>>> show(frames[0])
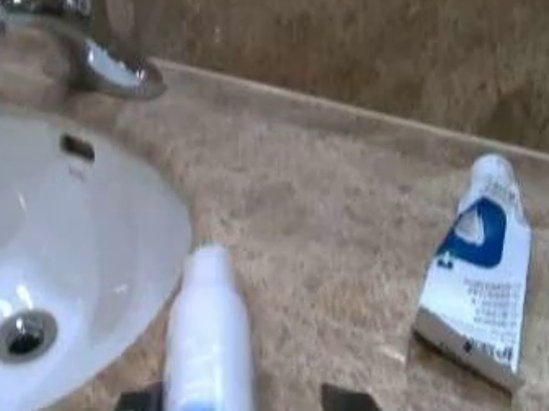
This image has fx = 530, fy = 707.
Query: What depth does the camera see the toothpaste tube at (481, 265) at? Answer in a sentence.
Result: The toothpaste tube at (481, 265) appears at a camera distance of 30.5 cm.
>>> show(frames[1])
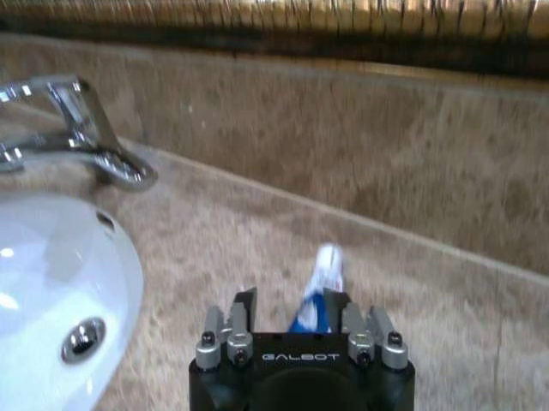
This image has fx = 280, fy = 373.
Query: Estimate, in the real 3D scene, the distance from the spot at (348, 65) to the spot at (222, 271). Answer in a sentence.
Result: The estimated distance from the spot at (222, 271) to the spot at (348, 65) is 20.0 cm.
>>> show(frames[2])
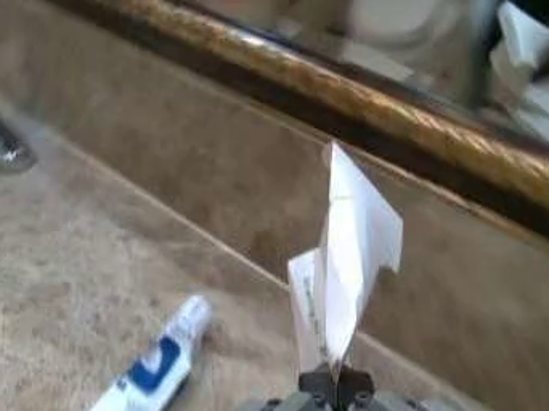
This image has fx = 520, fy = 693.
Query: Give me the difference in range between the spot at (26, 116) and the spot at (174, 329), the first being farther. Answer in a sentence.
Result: The distance from the camera to the spot at (26, 116) exceeds that to the spot at (174, 329) by 27.3 cm.
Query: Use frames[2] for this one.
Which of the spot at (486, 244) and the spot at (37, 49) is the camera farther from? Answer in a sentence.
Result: Looking at the spot at (486, 244) and the spot at (37, 49), the one further back is the spot at (37, 49).
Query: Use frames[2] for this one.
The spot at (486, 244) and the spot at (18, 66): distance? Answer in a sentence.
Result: The spot at (486, 244) and the spot at (18, 66) sit about 59.4 cm from each other.
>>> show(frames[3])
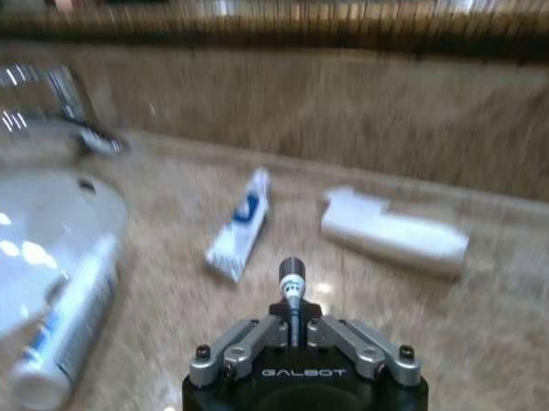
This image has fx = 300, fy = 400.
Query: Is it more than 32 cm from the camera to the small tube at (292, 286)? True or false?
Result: False
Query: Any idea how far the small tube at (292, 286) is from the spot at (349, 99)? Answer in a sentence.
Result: The segment joining the small tube at (292, 286) and the spot at (349, 99) has a length of 28.6 cm.
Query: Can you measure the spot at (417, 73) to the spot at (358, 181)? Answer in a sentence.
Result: The direct distance between the spot at (417, 73) and the spot at (358, 181) works out to 13.2 cm.
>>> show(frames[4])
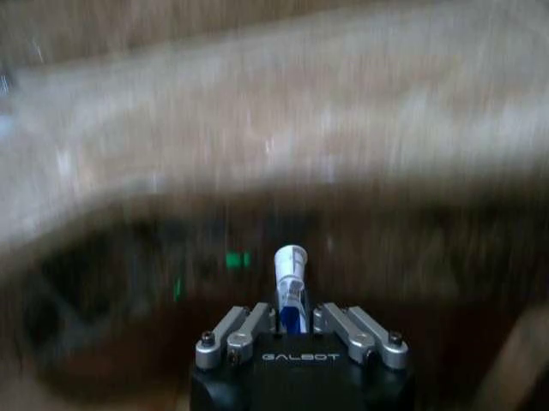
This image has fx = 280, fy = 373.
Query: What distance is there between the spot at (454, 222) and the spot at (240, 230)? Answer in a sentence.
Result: distance from the spot at (454, 222) to the spot at (240, 230) is roughly 22.6 cm
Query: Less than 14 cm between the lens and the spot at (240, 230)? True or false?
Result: False
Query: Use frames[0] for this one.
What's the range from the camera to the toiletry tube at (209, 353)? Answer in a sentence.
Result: The distance between the camera and the toiletry tube at (209, 353) comes out to 20.8 cm.
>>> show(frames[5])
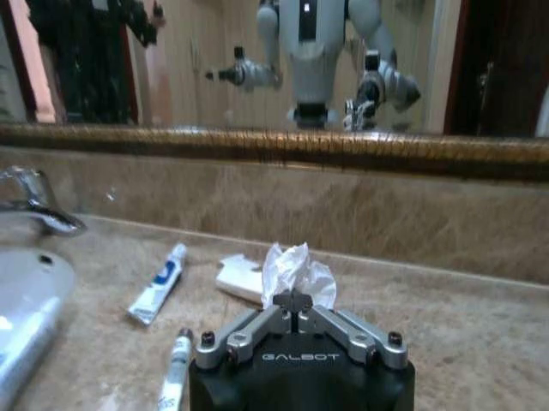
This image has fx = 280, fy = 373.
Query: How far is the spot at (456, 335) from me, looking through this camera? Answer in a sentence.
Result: The camera sees the spot at (456, 335) at a depth of 37.4 cm.
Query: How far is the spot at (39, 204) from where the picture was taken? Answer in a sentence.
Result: The estimated depth of the spot at (39, 204) from the camera is 61.6 cm.
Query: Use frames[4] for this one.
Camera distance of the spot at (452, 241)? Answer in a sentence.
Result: Seen from the camera, the spot at (452, 241) lies at a depth of 30.2 cm.
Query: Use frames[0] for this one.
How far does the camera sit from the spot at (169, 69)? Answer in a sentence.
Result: The distance between the lens and the spot at (169, 69) is 55.5 cm.
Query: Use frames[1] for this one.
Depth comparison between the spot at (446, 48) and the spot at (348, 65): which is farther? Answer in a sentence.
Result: Of the spot at (446, 48) and the spot at (348, 65), the more remote from the camera is the spot at (348, 65).
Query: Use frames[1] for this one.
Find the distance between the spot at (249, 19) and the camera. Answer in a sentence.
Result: The distance between the lens and the spot at (249, 19) is 28.2 cm.
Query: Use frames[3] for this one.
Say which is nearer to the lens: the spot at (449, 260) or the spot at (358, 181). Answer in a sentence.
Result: Between the spot at (449, 260) and the spot at (358, 181), the lens is nearest to the spot at (449, 260).
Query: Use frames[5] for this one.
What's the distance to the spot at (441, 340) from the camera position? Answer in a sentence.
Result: The camera sees the spot at (441, 340) at a depth of 36.9 cm.
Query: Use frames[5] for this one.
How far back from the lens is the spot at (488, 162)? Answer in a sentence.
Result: From the lens, the spot at (488, 162) is about 40.4 cm away.
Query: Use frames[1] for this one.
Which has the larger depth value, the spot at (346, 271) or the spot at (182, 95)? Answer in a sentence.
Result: Of the two, the spot at (346, 271) and the spot at (182, 95), the farther is the spot at (182, 95).
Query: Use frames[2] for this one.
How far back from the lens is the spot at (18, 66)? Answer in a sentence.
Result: The spot at (18, 66) is at a depth of 68.8 cm.
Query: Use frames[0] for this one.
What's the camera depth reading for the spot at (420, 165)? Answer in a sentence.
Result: As far as I can tell, the spot at (420, 165) is 41.6 cm from the camera.
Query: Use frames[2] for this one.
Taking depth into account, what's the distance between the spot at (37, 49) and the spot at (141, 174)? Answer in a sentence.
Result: Between the spot at (37, 49) and the spot at (141, 174), the distance is 18.8 cm.
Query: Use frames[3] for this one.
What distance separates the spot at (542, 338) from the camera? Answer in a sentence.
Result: The range from the camera to the spot at (542, 338) is 24.8 cm.
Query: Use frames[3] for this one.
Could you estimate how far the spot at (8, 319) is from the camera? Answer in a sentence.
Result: The camera is separated from the spot at (8, 319) by 29.8 cm.
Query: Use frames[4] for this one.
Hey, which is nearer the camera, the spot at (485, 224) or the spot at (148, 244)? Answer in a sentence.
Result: Depth-wise, of the spot at (485, 224) and the spot at (148, 244), the nearer is the spot at (485, 224).
